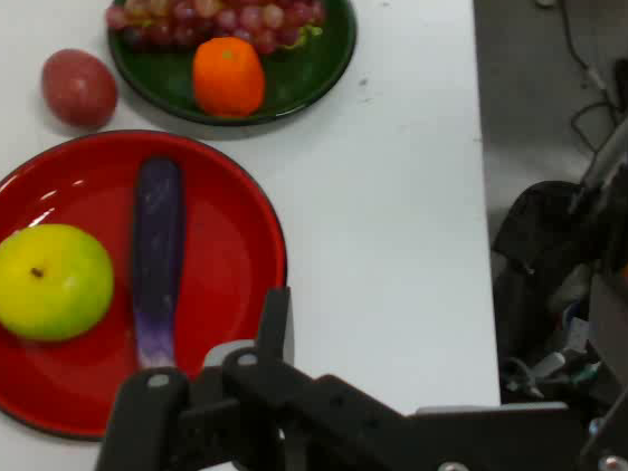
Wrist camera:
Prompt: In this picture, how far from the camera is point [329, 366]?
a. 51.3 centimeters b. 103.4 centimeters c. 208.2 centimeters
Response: a.

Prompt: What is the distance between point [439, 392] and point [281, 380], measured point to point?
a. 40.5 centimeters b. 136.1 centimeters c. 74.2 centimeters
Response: a.

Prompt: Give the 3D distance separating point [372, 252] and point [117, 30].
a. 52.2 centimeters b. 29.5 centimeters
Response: b.

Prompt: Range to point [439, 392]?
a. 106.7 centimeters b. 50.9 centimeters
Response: b.

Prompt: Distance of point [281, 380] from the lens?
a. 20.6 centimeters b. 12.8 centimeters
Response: b.

